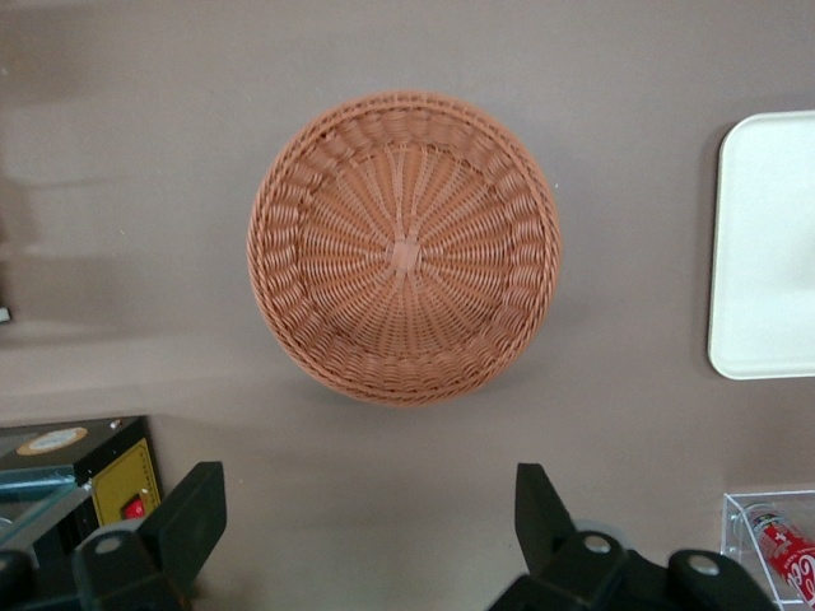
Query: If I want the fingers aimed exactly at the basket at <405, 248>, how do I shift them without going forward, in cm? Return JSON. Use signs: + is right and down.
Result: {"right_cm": 0.9, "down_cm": -5.9}
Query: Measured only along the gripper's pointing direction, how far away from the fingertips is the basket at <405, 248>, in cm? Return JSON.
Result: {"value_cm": 35.8}
